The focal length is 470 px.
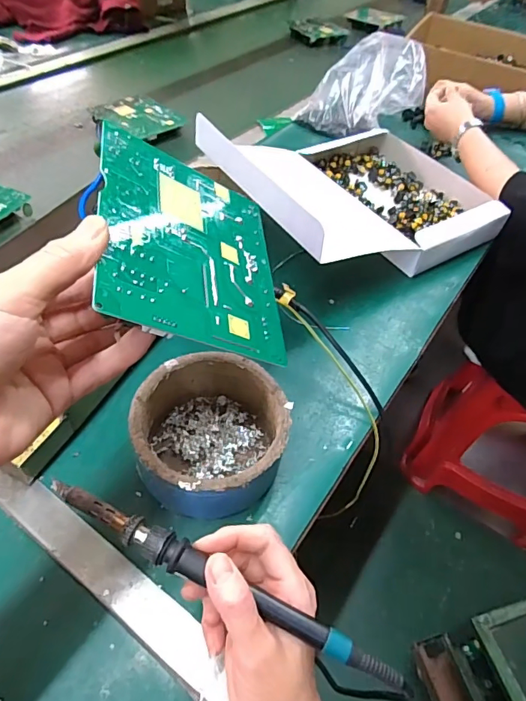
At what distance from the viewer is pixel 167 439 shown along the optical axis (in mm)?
411

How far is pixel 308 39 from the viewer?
1126mm

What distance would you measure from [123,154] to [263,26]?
1168 mm

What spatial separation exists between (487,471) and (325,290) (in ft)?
3.818

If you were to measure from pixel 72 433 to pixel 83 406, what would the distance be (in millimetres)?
25

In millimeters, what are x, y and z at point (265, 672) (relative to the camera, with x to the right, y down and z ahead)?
(1, 176, 255)

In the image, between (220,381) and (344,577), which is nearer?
(220,381)

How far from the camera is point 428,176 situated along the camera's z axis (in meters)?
0.720

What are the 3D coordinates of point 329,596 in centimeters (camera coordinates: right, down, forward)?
(20.5, 75.9, 144.0)

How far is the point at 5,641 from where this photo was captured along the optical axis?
315 mm

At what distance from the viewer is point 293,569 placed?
0.293 m

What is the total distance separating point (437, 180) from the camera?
27.98 inches

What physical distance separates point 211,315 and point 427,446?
1.094m

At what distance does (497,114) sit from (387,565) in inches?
38.69

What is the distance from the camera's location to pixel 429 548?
3.738ft

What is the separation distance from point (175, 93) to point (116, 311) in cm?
85.1

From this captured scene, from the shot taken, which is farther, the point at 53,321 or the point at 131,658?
the point at 131,658

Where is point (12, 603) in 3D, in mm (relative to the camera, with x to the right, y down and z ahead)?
(-176, 178, 328)

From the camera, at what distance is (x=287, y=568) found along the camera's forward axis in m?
0.293

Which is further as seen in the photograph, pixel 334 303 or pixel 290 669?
pixel 334 303

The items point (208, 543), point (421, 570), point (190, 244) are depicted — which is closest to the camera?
point (190, 244)

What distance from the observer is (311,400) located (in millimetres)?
458

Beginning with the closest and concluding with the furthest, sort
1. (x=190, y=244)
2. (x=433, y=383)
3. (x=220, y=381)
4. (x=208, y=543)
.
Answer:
(x=190, y=244) < (x=208, y=543) < (x=220, y=381) < (x=433, y=383)
